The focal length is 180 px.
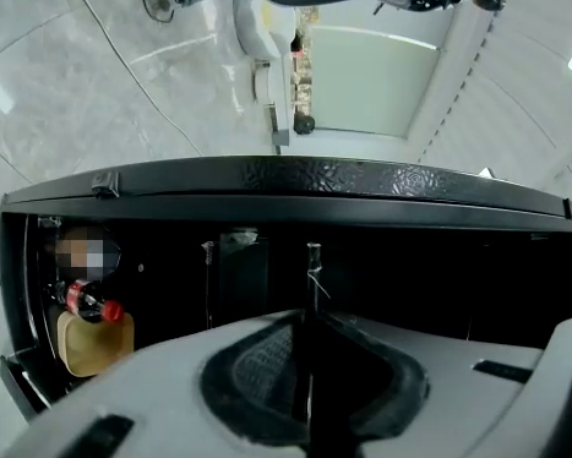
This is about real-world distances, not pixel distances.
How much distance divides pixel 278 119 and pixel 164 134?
2434 millimetres

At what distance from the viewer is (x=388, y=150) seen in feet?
9.921

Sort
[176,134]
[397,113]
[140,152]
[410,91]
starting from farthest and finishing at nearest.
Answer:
1. [397,113]
2. [410,91]
3. [176,134]
4. [140,152]

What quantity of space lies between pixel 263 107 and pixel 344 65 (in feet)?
4.425

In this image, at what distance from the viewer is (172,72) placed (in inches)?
26.31

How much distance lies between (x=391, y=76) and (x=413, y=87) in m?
0.428

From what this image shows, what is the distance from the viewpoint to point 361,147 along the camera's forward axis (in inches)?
121.97

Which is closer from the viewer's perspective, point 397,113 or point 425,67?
point 425,67

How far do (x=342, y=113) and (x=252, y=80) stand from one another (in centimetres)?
174.7

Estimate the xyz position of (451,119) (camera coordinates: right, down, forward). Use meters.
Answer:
(2.498, -1.683, 1.916)

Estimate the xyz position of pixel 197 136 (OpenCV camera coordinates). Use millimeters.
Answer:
(-542, -550, 1005)

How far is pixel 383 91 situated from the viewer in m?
2.254

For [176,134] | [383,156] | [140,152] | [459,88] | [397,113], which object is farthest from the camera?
[383,156]

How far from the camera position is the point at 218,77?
109.4cm

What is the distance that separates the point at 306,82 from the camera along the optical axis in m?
2.390

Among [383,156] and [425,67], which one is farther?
[383,156]

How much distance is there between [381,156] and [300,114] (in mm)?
1753

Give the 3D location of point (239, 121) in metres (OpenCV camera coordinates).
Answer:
(-0.459, -1.010, 1.596)

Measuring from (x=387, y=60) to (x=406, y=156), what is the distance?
72.75 inches

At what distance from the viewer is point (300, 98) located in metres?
2.653

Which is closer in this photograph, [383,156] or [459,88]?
[459,88]

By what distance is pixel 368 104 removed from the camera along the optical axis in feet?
8.314

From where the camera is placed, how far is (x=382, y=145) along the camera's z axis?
2952 millimetres
